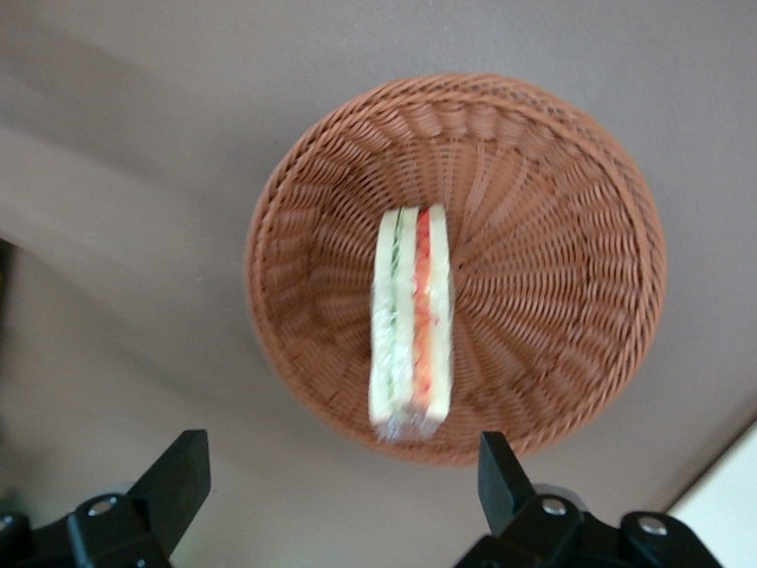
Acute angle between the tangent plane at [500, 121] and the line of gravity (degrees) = 27
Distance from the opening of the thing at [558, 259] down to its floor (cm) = 4
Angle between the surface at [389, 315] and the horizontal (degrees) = 43
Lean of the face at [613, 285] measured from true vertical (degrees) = 26
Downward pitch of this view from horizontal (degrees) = 69
